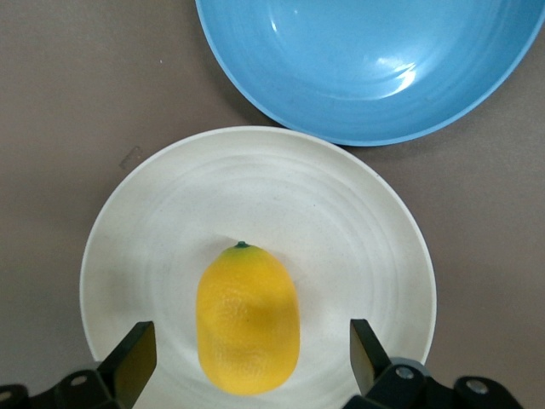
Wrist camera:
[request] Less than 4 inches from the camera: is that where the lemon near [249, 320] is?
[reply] no
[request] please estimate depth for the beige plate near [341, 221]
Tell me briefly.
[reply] Approximately 8.5 inches.
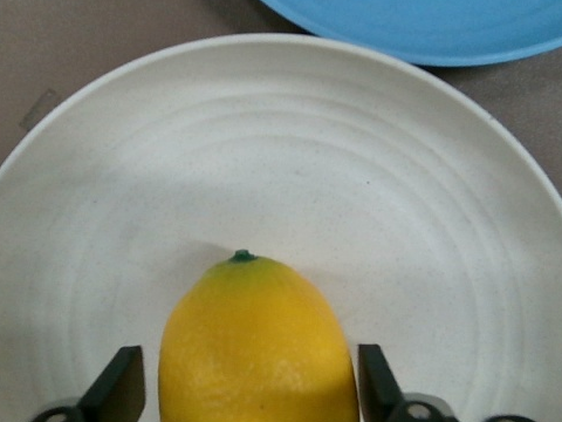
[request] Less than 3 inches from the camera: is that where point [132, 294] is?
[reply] no
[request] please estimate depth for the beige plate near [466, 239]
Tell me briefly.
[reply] Approximately 6.5 inches.
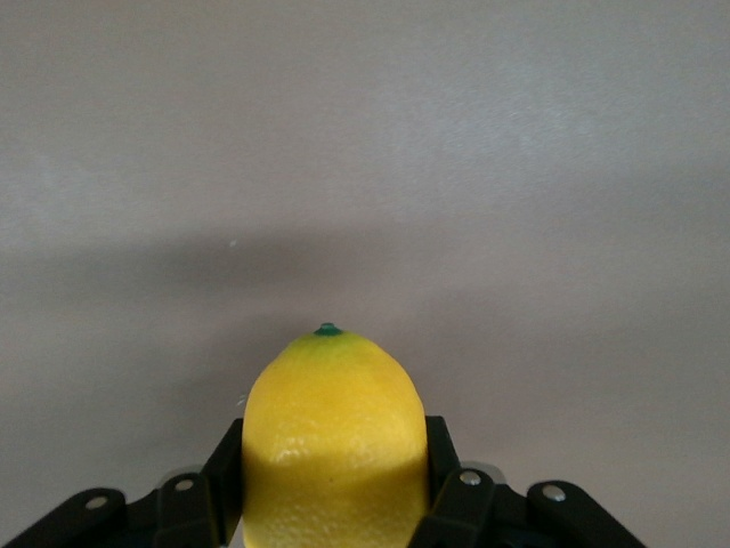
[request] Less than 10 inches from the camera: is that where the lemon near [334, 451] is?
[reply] yes
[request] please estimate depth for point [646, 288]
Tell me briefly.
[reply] Approximately 8.7 inches.
